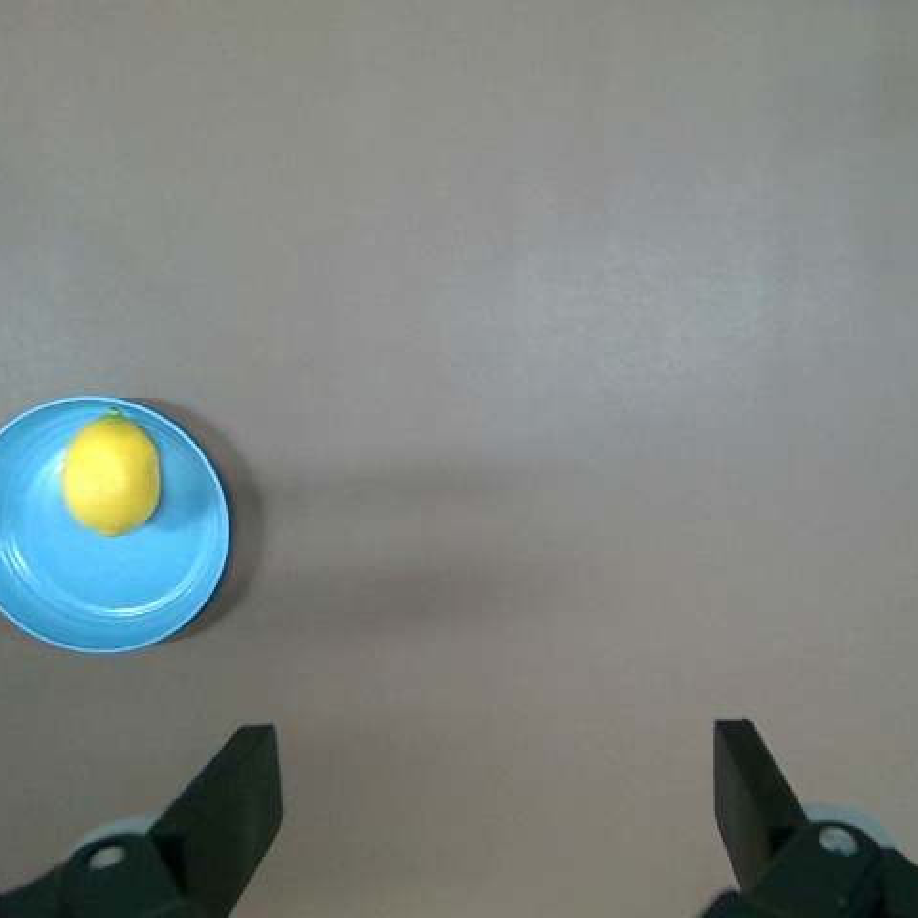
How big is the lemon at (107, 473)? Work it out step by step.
Actual span ≈ 7.5 cm
Edges: (73, 438), (150, 516)
Span in the image = √((150 − 73)² + (516 − 438)²) = 110 px
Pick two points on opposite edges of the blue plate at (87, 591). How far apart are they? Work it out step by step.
Actual span ≈ 19.4 cm
Edges: (95, 398), (95, 651)
Span in the image = 651 − 398 = 253 px
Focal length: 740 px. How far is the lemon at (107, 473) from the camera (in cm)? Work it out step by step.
Depth = focal length × actual span ÷ span in the image = 740 × 7.5 ÷ 110 = 50.5 cm
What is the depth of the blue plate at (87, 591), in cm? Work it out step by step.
Depth = focal length × actual span ÷ span in the image = 740 × 19.4 ÷ 253 = 56.7 cm
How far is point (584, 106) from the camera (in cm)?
56.8
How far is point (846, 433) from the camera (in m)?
0.600
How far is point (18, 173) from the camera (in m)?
0.556
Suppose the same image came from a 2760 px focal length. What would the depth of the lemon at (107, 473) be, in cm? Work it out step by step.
Depth = focal length × actual span ÷ span in the image = 2760 × 7.5 ÷ 110 = 188.2 cm
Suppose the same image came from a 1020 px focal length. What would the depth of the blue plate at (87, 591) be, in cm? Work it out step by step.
Depth = focal length × actual span ÷ span in the image = 1020 × 19.4 ÷ 253 = 78.2 cm
